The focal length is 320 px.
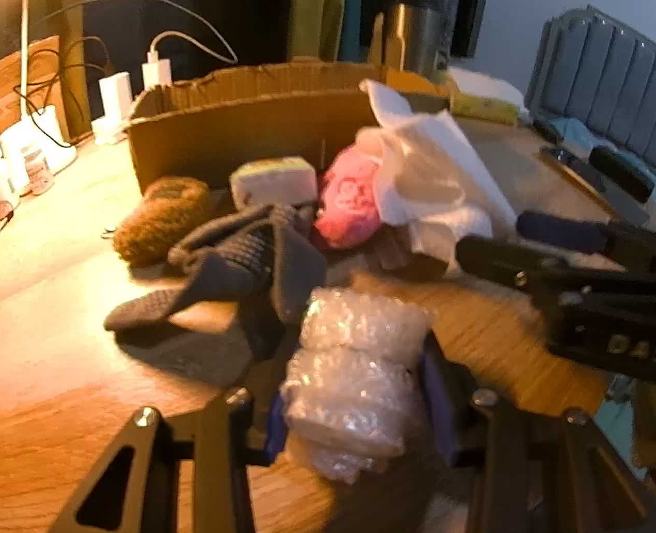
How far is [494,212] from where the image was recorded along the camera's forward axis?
0.552 feet

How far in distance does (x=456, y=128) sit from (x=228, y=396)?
0.630ft

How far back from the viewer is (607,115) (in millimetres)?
1261

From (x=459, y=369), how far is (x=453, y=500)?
0.193 ft

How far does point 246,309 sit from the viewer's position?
0.465 feet

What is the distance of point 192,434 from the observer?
70 millimetres

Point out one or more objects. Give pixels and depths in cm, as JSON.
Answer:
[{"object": "brown scrubber", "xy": [161, 219], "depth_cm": 15.7}, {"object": "cardboard box", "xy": [256, 131], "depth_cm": 20.0}, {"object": "white cloth", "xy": [432, 178], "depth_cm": 16.2}, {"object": "sponge", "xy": [272, 178], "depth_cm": 16.8}, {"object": "grey sock", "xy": [252, 265], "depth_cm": 13.0}]

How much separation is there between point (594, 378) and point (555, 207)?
0.177 meters

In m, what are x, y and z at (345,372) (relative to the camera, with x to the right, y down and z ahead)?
(0.005, 0.030, 0.087)

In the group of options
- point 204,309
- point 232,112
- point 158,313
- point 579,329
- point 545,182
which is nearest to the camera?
point 579,329

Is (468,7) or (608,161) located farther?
(468,7)

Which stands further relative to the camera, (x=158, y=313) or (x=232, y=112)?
(x=232, y=112)

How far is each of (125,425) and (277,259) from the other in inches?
3.47

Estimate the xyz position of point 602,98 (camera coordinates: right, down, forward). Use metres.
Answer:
(1.709, -1.075, 1.213)

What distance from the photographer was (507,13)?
1230 mm

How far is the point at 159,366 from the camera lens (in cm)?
12.7

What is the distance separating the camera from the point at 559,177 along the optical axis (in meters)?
0.284

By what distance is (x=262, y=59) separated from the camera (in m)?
0.857
